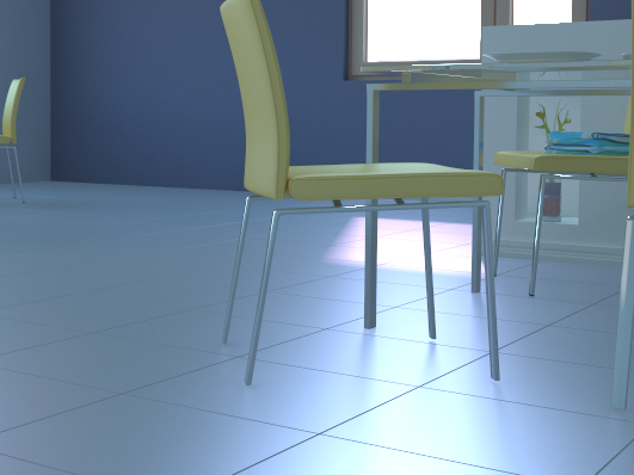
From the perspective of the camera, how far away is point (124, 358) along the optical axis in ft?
6.81

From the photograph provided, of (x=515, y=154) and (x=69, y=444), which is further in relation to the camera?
(x=515, y=154)

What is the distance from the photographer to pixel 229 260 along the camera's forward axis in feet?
11.6

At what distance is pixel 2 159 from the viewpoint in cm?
737

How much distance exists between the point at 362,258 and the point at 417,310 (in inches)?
39.2

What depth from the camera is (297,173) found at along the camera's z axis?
196cm

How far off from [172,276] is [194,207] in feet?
8.25

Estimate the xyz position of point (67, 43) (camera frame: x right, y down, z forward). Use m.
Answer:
(-1.83, -1.43, 7.60)

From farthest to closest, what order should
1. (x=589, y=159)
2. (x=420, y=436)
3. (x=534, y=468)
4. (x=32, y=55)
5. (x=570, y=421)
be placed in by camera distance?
1. (x=32, y=55)
2. (x=589, y=159)
3. (x=570, y=421)
4. (x=420, y=436)
5. (x=534, y=468)

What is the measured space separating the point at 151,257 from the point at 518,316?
1423 millimetres

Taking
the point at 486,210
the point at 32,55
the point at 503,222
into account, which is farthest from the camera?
the point at 32,55

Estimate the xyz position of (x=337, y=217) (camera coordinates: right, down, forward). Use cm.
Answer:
(10, -10, 515)

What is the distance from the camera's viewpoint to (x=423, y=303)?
279 centimetres

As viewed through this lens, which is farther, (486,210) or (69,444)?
(486,210)

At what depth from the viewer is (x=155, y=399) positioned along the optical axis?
1785 mm

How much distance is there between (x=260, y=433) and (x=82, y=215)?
11.9 feet

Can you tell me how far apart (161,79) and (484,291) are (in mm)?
4627

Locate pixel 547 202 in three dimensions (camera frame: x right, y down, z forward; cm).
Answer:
(77, -12, 368)

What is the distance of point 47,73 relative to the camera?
7.68 m

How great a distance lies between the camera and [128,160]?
740 centimetres

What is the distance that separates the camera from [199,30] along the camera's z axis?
7.00 metres

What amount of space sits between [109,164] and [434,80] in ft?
17.6

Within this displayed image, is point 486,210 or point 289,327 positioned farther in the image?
point 289,327
